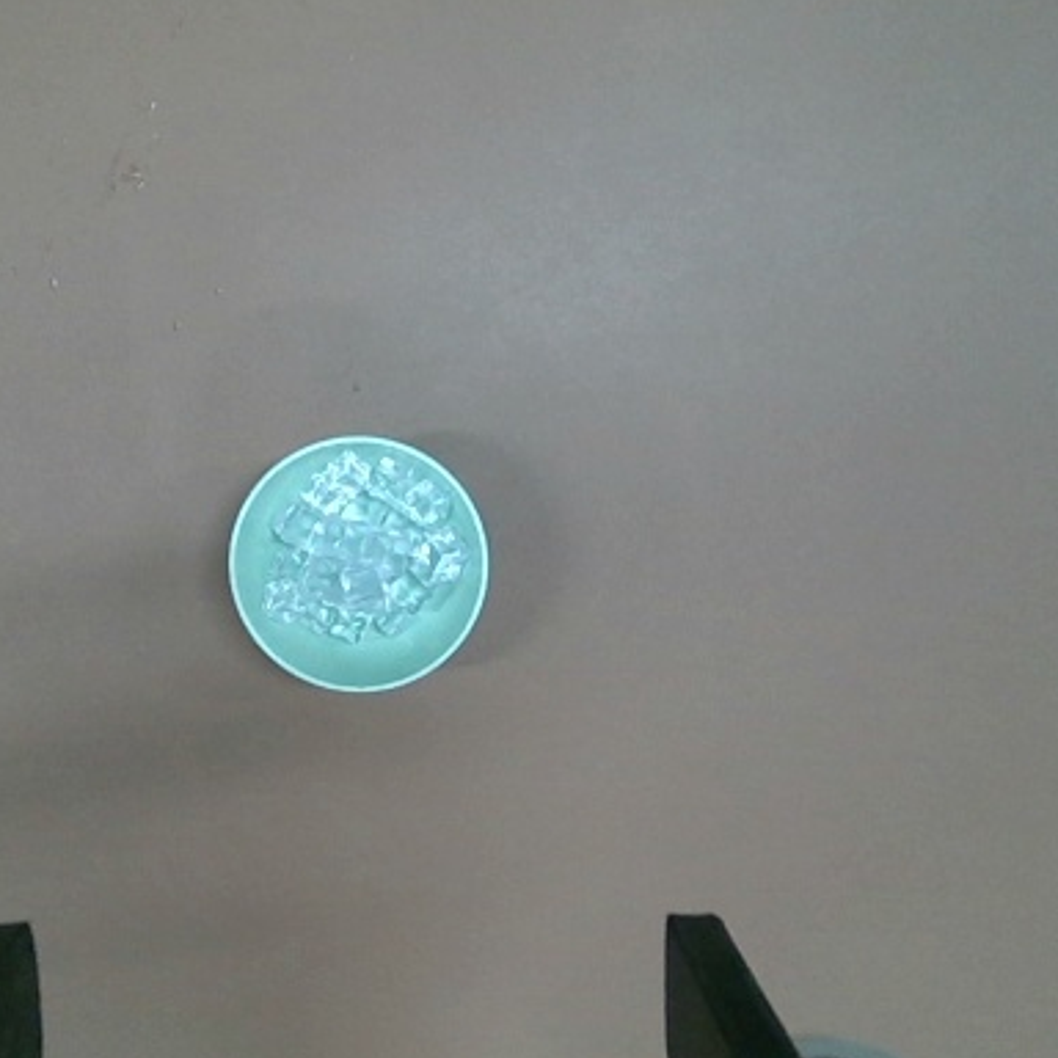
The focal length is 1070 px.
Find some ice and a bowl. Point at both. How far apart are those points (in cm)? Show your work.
Ice: at (354, 560), depth ≈ 58.1 cm
Bowl: at (359, 673), depth ≈ 57.6 cm
Difference across the image ≈ 6.1 cm
Depth difference = 58.1 - 57.6 = 0.5 cm
Total distance = √(difference across the image² + depth difference²) = √(6.1² + 0.5²) = 6.1 cm
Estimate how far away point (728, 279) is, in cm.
58.0
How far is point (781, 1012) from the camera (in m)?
0.645
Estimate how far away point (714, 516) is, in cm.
59.9
